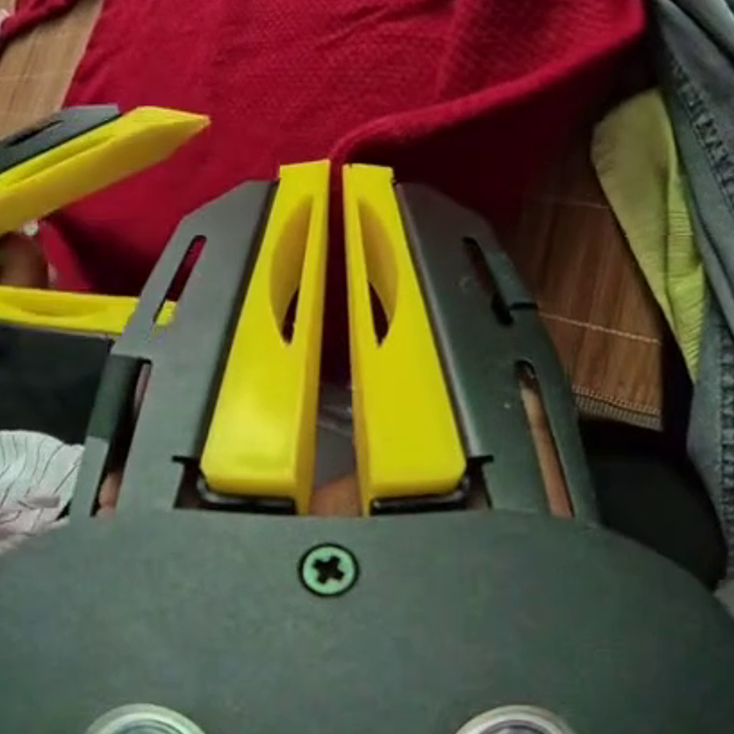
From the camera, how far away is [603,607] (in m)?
0.05

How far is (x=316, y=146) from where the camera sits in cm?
34.6

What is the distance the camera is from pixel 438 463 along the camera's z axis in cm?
7.1

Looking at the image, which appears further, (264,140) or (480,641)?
(264,140)

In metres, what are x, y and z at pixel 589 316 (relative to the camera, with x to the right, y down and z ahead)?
(0.127, -0.023, 0.275)

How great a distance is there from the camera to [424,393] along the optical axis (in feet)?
0.26

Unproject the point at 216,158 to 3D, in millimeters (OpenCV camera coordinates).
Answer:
(-132, -174, 393)

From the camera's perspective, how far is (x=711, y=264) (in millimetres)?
222

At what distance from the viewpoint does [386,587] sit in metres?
0.06

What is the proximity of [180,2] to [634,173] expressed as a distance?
0.50 metres

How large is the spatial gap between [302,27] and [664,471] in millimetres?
417

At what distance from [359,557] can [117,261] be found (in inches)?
19.18

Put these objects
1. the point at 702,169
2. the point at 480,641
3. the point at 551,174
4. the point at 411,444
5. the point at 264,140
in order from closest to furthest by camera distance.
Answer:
the point at 480,641 → the point at 411,444 → the point at 702,169 → the point at 551,174 → the point at 264,140

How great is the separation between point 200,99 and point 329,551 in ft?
1.51

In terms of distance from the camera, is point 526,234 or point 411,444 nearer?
point 411,444

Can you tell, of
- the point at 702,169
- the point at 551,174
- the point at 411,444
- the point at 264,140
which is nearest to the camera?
the point at 411,444

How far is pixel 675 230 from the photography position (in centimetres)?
23.6

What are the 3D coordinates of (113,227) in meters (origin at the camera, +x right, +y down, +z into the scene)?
(-0.258, -0.129, 0.455)

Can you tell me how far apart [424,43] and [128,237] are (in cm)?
33.1

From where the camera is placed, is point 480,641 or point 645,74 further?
point 645,74

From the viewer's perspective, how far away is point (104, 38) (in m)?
0.49

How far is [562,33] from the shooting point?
0.799ft
